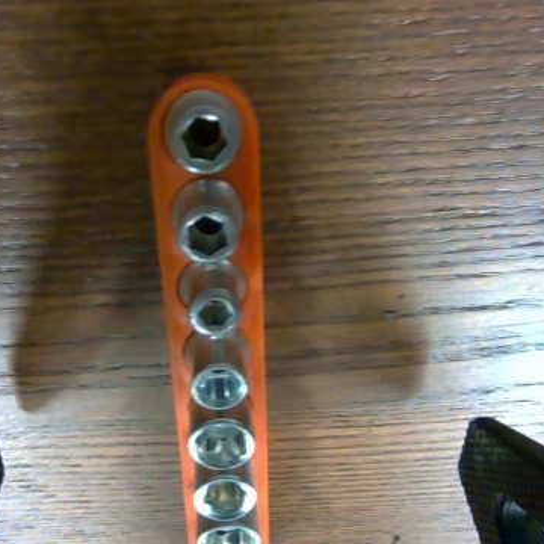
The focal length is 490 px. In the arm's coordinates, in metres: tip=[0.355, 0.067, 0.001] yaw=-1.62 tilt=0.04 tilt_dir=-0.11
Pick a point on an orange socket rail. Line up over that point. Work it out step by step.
Orange socket rail: at (204, 129)
Spot straight below the gripper: (229, 446)
Error right in the image: about -0.004 m
Error up in the image: about 0.061 m
Image right, in the arm's axes = (cos(yaw), sin(yaw)) = (cos(-1.62), sin(-1.62)) = (-0.049, -0.999)
Image up, in the arm's axes = (-sin(yaw), cos(yaw)) = (0.999, -0.049)
Move = error right * image right + error up * image up = -0.004 * (-0.049, -0.999) + 0.061 * (0.999, -0.049) = (0.061, 0.001) m
Goal = tip + move = (0.355, 0.067) + (0.061, 0.001) = (0.416, 0.068) m
Distance to move = sqrt(0.061^2 + 0.001^2) = 0.061 m
Lined up before the move (within 0.02 m)? 0.061 >= 0.02, so no
